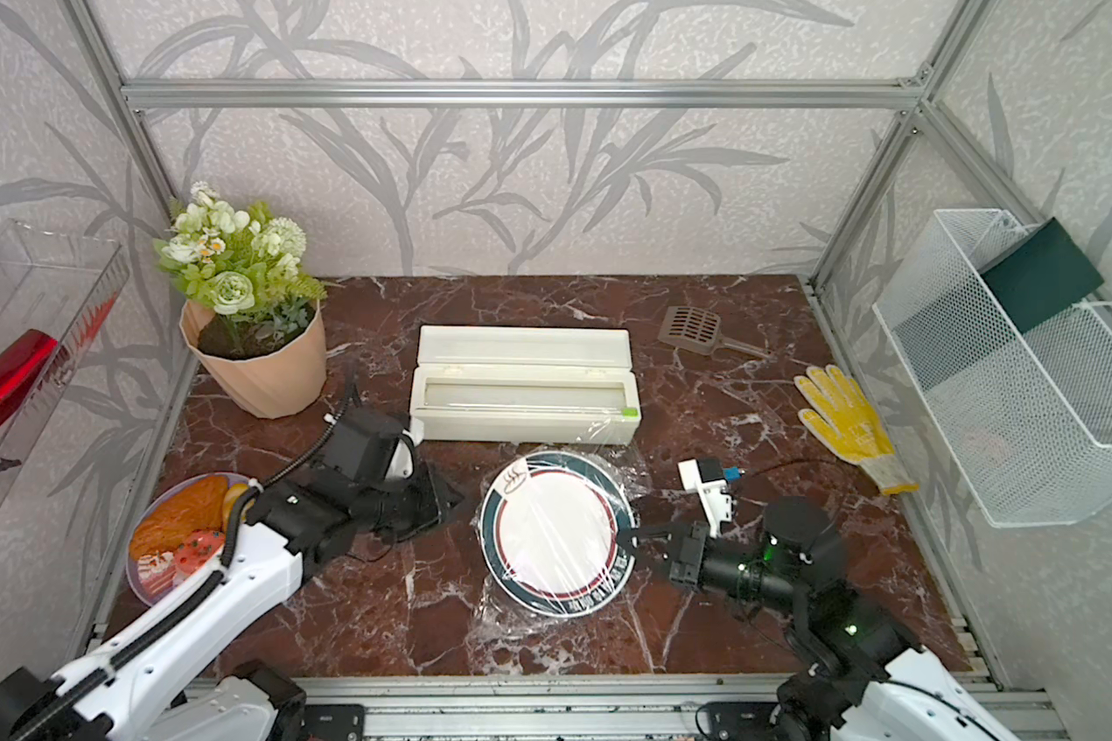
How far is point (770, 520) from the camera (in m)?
0.61
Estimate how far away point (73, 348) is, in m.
0.71
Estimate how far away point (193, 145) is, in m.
1.05
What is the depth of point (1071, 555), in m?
0.75
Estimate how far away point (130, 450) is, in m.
1.03
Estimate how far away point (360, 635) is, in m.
0.83
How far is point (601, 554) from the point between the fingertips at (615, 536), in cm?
2.5
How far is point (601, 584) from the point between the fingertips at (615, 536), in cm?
5.6
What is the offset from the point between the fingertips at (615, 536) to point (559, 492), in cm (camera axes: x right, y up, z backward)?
-6.2, 4.6, -1.7
